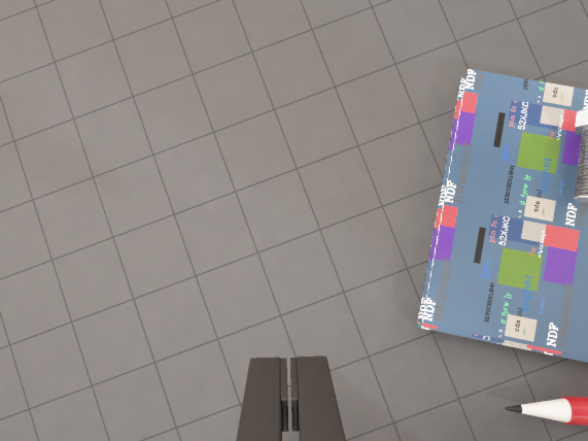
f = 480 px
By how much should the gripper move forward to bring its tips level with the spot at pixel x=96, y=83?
about 14.3 cm
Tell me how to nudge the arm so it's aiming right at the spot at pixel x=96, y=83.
left 9.9 cm; up 7.4 cm
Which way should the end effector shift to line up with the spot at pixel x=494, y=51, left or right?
right
